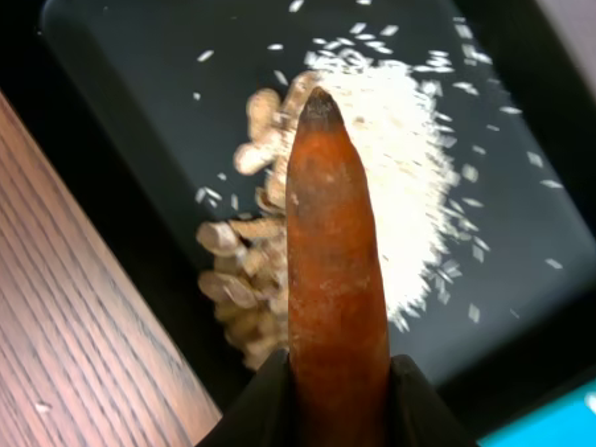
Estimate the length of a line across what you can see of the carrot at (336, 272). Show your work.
True size ≈ 1.8 cm
Edges: (290, 275), (380, 271)
Size in pixels = √((380 − 290)² + (275 − 271)²) = 90 px
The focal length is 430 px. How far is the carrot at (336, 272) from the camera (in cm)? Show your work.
Distance from the camera = focal length × true size / size in pixels = 430 × 1.8 / 90 = 8.6 cm
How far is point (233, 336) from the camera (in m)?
0.19
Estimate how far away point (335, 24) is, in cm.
19.7
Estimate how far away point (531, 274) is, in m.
0.20
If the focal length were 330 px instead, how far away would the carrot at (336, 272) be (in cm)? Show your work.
Distance from the camera = focal length × true size / size in pixels = 330 × 1.8 / 90 = 6.6 cm
